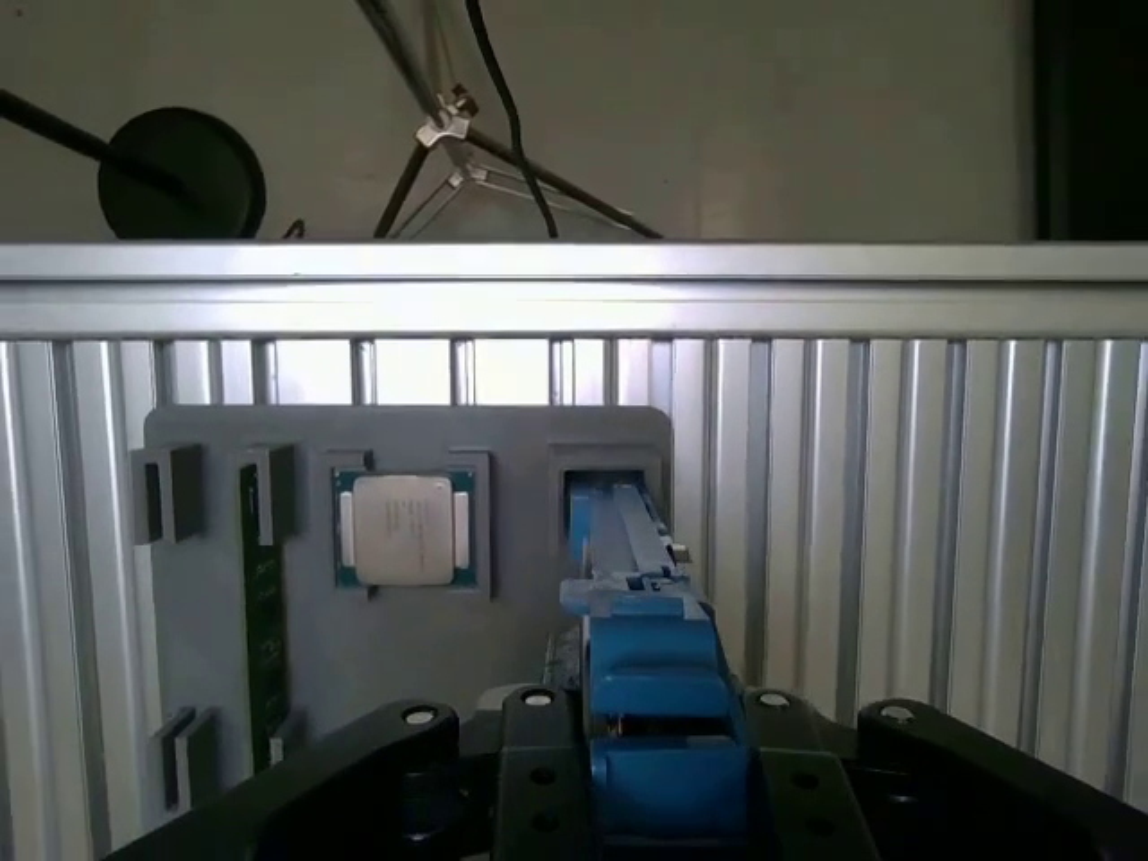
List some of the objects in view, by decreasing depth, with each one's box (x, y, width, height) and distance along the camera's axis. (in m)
1. black round stand base: [97, 108, 168, 132], 1.061 m
2. black tripod: [357, 0, 305, 239], 0.722 m
3. green RAM module: [239, 465, 52, 308], 0.267 m

